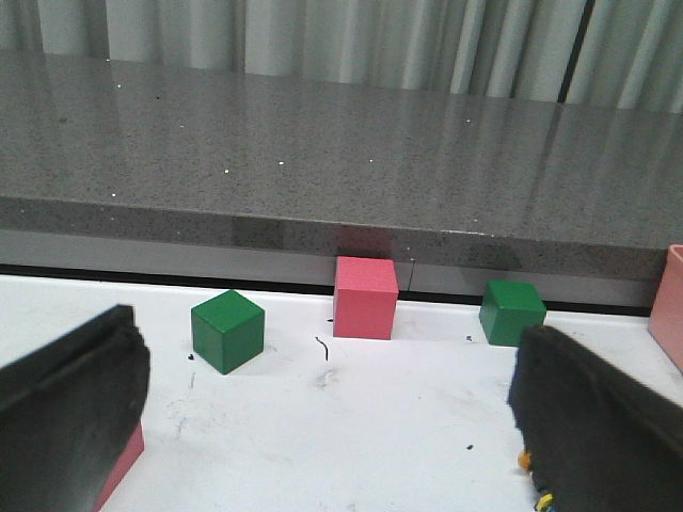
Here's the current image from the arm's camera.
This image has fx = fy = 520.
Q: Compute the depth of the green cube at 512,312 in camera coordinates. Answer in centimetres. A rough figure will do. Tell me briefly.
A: 52cm from the camera.
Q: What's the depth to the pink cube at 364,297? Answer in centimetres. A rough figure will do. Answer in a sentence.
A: The camera is 50cm from the pink cube at 364,297.
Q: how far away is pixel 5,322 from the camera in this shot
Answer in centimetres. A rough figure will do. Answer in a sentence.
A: I'd estimate 50cm.
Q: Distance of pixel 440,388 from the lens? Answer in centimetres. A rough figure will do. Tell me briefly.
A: Depth: 48cm.
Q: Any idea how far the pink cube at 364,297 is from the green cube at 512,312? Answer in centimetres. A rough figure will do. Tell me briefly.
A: About 15cm.
